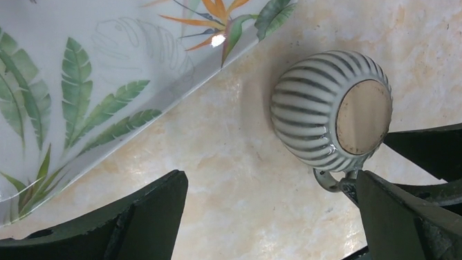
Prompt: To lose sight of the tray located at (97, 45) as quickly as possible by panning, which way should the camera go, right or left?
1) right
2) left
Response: 1

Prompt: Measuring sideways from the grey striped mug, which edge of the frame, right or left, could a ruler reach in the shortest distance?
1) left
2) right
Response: 2

